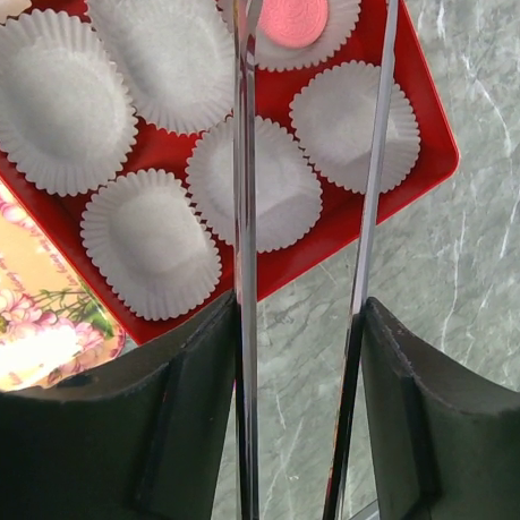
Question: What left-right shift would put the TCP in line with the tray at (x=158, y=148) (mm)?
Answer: 82 mm left, more or less.

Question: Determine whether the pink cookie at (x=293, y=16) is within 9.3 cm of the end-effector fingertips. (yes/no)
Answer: no

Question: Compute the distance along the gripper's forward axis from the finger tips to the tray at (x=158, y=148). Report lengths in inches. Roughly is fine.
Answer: About 4 in.

